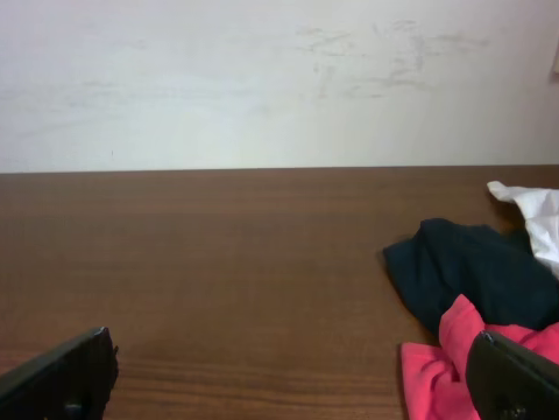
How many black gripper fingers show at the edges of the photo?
Two black gripper fingers show.
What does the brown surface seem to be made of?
It seems to be made of wood.
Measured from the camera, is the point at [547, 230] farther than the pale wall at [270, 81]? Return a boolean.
false
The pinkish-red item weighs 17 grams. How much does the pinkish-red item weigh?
It weighs 17 grams.
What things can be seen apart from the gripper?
Brown wooden surface, pale wall, crumpled cloths
